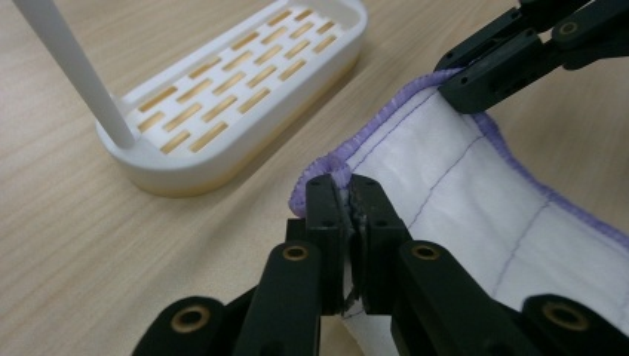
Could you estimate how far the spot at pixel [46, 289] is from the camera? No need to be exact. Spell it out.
twelve centimetres
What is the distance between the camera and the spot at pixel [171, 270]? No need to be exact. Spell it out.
thirteen centimetres
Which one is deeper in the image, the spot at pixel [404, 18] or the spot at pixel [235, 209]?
the spot at pixel [404, 18]
